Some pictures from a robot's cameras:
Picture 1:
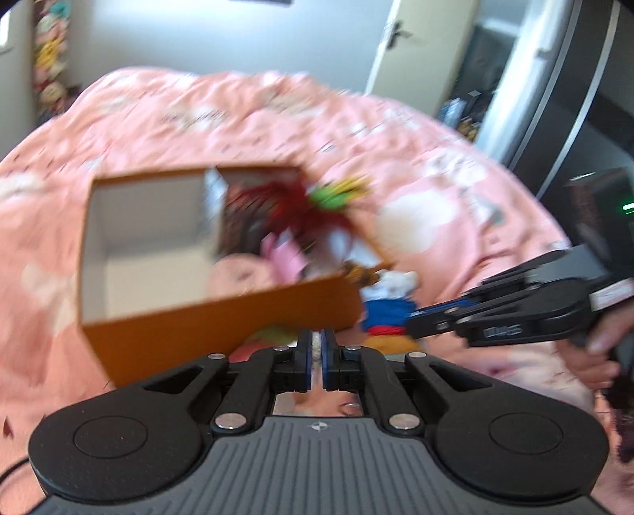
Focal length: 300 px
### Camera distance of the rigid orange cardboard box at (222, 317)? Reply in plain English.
The camera is separated from the rigid orange cardboard box at (222, 317) by 21.7 centimetres.

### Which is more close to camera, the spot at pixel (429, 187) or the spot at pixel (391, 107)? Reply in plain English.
Depth-wise, of the spot at pixel (429, 187) and the spot at pixel (391, 107), the nearer is the spot at pixel (429, 187).

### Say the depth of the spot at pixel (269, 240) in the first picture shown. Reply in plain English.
The distance between the lens and the spot at pixel (269, 240) in the first picture shown is 34.9 centimetres.

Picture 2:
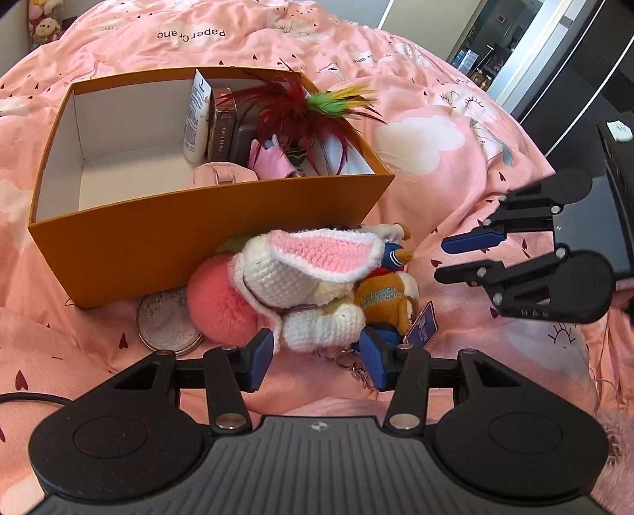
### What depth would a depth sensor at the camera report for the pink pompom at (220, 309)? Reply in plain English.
Looking through the camera, the pink pompom at (220, 309) is about 20.8 centimetres away.

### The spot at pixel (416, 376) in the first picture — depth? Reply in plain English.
The distance between the camera and the spot at pixel (416, 376) in the first picture comes out to 8.3 centimetres.

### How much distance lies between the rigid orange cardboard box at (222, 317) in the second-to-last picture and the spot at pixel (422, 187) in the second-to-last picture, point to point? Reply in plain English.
The Euclidean distance from the rigid orange cardboard box at (222, 317) in the second-to-last picture to the spot at pixel (422, 187) in the second-to-last picture measures 39.5 centimetres.

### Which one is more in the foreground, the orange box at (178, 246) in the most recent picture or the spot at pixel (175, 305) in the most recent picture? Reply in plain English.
Out of the orange box at (178, 246) in the most recent picture and the spot at pixel (175, 305) in the most recent picture, closest to the camera is the orange box at (178, 246) in the most recent picture.

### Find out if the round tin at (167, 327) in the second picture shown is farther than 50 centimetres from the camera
No.

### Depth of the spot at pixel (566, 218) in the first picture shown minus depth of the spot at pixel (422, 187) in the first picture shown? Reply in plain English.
The distance from the camera to the spot at pixel (566, 218) in the first picture shown exceeds that to the spot at pixel (422, 187) in the first picture shown by 90.7 centimetres.

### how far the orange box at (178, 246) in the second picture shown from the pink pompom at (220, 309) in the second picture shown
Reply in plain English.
The distance separating the orange box at (178, 246) in the second picture shown and the pink pompom at (220, 309) in the second picture shown is roughly 5.6 centimetres.

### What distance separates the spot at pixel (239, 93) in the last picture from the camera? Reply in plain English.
The range from the camera to the spot at pixel (239, 93) in the last picture is 26.7 centimetres.

